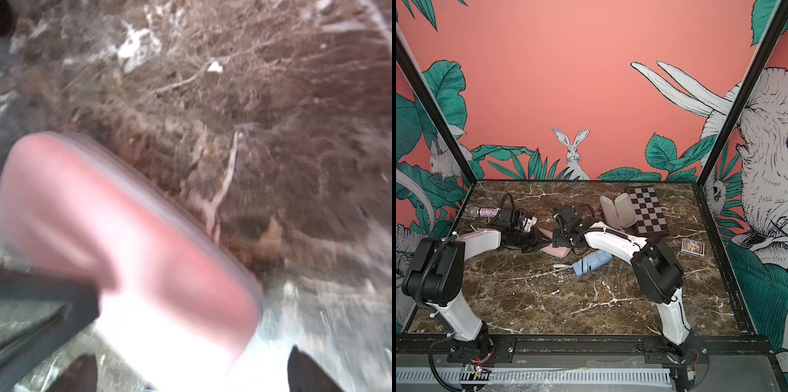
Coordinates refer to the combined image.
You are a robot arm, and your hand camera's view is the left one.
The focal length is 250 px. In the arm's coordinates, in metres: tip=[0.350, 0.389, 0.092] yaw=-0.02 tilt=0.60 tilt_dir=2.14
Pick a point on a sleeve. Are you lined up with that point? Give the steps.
Sleeve: pixel (128, 241)
Where the gripper would land, going straight down: (209, 339)
Gap right in the image ≈ -0.042 m
Gap up in the image ≈ 0.042 m
Image right, in the arm's axes = (cos(yaw), sin(yaw)) = (cos(-0.02), sin(-0.02)) = (1.000, -0.020)
Image up, in the arm's axes = (-sin(yaw), cos(yaw)) = (0.020, 1.000)
Move = gap right · image right + gap up · image up = -0.042 · (1.000, -0.020) + 0.042 · (0.020, 1.000) = (-0.041, 0.043) m
Goal = tip + move = (0.350, 0.389) + (-0.041, 0.043) = (0.309, 0.432) m
Distance to move = √((-0.041)² + 0.043²) = 0.059 m
Lined up (within 0.02 m)? 0.059 ≥ 0.02, so no
